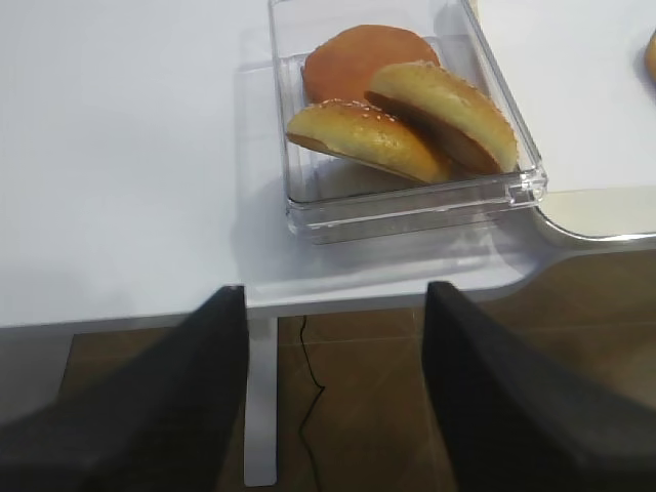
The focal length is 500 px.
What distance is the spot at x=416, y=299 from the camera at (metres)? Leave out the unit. 0.29
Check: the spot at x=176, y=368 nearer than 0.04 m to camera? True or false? False.
